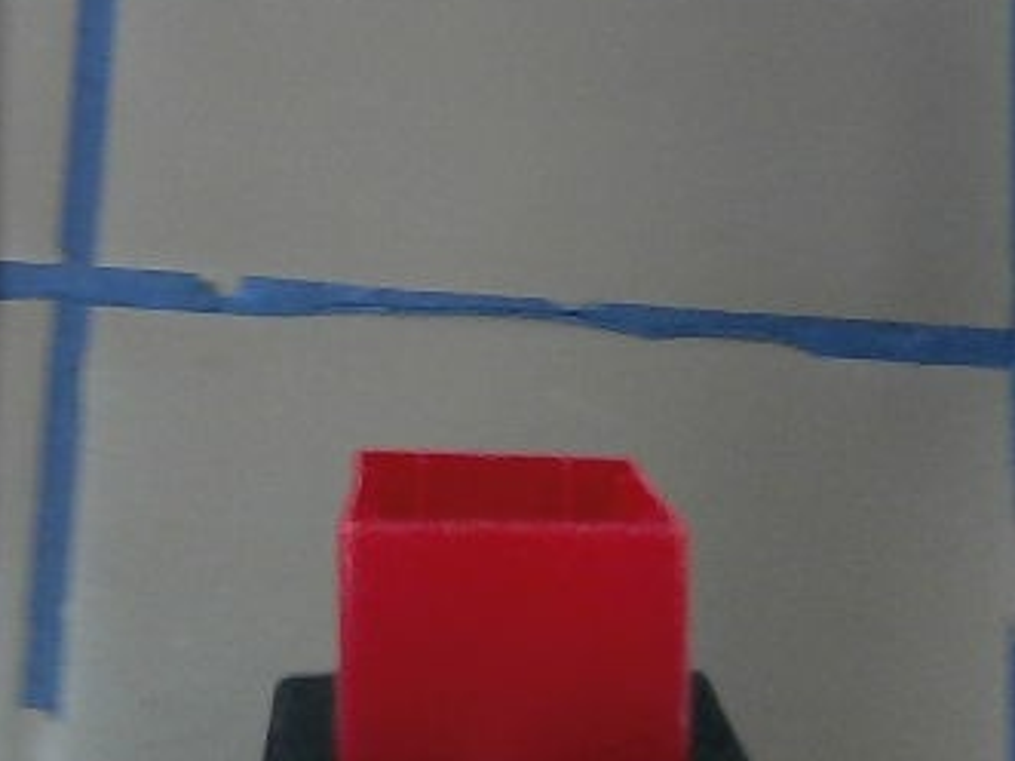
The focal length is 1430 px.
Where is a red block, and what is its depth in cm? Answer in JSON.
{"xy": [513, 587], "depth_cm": 13.2}
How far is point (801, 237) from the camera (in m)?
0.35
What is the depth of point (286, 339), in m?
0.35
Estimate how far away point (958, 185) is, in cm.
35.4
